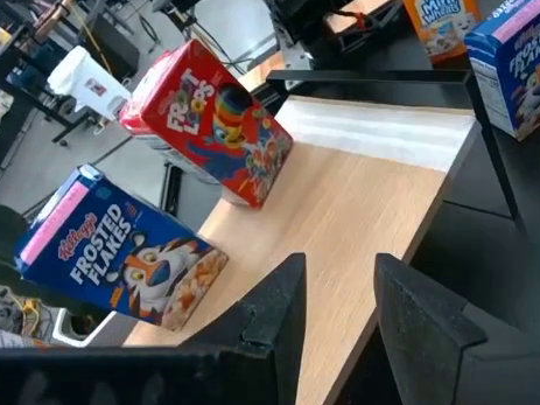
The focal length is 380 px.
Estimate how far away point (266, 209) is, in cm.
31.3
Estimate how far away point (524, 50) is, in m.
0.307
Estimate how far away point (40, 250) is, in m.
0.217
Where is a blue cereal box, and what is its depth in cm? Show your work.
Pixel: (105, 250)
Endpoints: (41, 212), (194, 308)
Span in the image = √((194 - 41)² + (308 - 212)²) = 181 px
Actual span ≈ 12.5 cm
Depth = focal length · actual span / span in the image = 380 · 12.5 / 181 = 26.2 cm
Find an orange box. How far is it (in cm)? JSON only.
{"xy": [441, 8], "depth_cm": 43.0}
